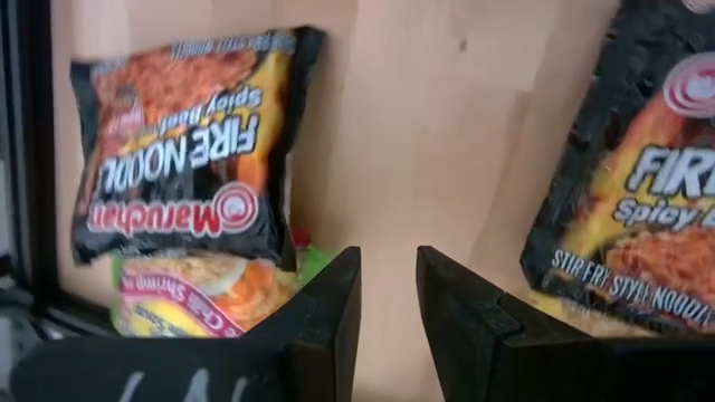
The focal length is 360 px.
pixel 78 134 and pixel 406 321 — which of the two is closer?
pixel 406 321

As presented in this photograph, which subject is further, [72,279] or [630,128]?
[72,279]

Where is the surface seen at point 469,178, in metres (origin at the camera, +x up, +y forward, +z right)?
(0.014, 0.187, 0.056)

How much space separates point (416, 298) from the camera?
209 mm

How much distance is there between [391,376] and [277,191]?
13.8 centimetres

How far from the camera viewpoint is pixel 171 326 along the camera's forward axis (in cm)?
21.2

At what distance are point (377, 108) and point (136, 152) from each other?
12.6 centimetres

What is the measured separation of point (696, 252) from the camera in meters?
0.14

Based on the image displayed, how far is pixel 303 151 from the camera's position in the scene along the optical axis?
208 mm

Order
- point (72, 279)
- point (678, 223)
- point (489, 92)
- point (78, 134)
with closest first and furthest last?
1. point (678, 223)
2. point (489, 92)
3. point (78, 134)
4. point (72, 279)

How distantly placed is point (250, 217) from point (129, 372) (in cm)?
13.3

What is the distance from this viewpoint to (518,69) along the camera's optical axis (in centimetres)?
17.0

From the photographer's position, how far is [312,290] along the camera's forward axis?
0.07m

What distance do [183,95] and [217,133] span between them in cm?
3.0

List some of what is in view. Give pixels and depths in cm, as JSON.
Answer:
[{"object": "green packet", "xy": [201, 296], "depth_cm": 20.1}]

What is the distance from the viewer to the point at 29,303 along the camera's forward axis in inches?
10.40

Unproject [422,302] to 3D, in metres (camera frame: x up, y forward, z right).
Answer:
(-0.027, 0.100, 0.017)

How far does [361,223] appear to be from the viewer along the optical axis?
0.21 meters
